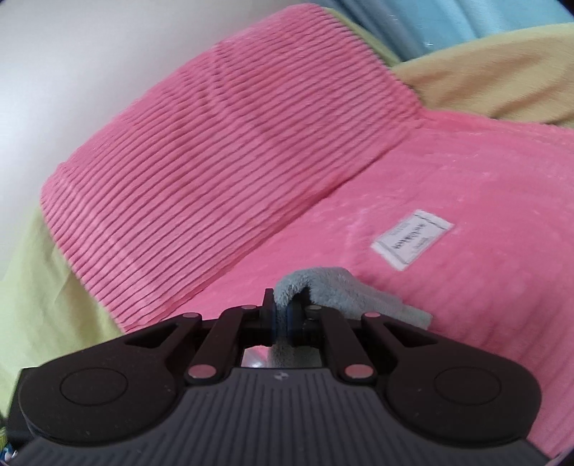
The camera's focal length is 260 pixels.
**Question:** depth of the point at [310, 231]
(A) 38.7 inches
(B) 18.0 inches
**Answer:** B

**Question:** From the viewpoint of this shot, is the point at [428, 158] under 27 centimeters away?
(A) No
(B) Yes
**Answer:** A

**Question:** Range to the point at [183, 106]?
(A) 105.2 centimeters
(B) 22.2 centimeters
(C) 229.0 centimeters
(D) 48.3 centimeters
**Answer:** D

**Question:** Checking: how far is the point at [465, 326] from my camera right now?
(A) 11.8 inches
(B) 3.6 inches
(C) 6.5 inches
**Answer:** C

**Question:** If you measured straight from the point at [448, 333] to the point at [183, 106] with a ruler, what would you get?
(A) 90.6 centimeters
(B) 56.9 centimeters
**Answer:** B

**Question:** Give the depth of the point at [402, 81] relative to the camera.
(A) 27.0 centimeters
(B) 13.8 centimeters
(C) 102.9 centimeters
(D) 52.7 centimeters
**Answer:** D

